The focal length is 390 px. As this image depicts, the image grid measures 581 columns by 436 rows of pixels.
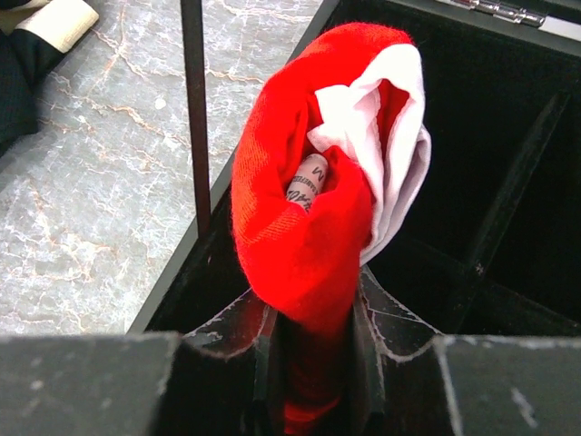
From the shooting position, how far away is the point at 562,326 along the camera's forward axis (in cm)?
15.8

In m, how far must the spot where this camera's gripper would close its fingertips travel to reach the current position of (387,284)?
0.05

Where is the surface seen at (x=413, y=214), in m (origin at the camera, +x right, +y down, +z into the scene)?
(0.061, -0.002, 0.188)

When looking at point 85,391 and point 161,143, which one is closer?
point 85,391

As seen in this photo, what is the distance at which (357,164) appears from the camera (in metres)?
0.09

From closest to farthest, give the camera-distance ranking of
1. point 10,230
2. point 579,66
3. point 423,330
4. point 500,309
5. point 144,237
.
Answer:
point 423,330, point 579,66, point 500,309, point 144,237, point 10,230

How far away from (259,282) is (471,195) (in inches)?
5.32

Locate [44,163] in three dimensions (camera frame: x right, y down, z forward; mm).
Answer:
(-155, -35, 261)

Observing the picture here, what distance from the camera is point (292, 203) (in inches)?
3.27

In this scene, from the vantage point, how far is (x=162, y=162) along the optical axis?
23.8 cm

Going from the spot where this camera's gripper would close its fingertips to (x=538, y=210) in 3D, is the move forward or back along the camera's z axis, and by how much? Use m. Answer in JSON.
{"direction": "forward", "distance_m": 0.020}

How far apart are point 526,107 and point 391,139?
7.7 centimetres

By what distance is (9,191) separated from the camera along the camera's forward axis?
263 mm

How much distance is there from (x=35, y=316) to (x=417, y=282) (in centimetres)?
21.1

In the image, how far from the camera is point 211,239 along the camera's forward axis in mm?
130

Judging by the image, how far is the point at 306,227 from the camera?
0.262ft

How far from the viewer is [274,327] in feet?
0.27

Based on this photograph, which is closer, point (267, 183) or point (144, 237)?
point (267, 183)

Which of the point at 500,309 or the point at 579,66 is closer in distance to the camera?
the point at 579,66

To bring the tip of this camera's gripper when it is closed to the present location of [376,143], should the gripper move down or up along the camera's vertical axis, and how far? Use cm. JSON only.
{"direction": "up", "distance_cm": 3.6}

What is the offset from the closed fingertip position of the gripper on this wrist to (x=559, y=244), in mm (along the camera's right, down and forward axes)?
(109, -5, 16)

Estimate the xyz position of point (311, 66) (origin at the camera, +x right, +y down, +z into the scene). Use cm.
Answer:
(0.6, -3.8, 9.8)

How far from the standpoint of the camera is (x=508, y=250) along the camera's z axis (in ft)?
0.56

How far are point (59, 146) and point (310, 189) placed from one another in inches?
9.10

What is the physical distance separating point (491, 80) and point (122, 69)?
8.99 inches

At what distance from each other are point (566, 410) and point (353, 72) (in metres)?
0.09

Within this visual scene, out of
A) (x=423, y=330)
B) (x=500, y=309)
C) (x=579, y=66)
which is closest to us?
(x=423, y=330)
